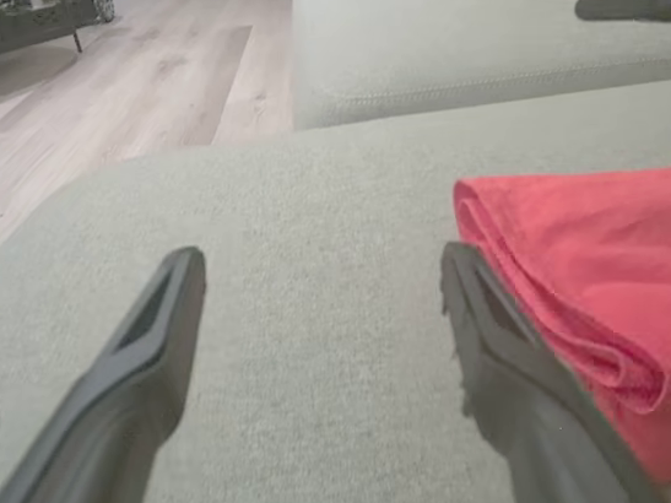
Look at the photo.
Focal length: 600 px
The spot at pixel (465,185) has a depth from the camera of 0.29 m.
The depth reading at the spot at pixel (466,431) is 0.25 m.
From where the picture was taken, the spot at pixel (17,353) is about 0.34 m away.
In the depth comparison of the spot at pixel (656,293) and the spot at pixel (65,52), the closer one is the spot at pixel (656,293).
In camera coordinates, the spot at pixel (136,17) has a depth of 2.68 m.
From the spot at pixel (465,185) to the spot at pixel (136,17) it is 2.80 m.
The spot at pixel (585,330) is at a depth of 0.23 m.
